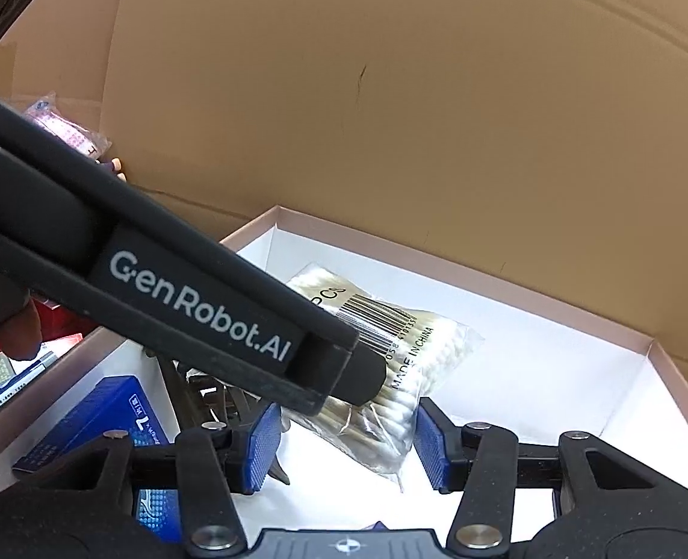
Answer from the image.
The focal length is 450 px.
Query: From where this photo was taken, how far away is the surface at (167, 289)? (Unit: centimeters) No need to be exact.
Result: About 6 centimeters.
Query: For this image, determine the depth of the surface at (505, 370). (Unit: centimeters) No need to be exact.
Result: About 31 centimeters.
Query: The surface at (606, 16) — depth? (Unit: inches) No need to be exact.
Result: About 9 inches.
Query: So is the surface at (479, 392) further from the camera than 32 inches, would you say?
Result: No.
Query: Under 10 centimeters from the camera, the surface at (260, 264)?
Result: No.
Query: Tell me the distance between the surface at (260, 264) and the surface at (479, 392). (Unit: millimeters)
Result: About 188 millimeters.
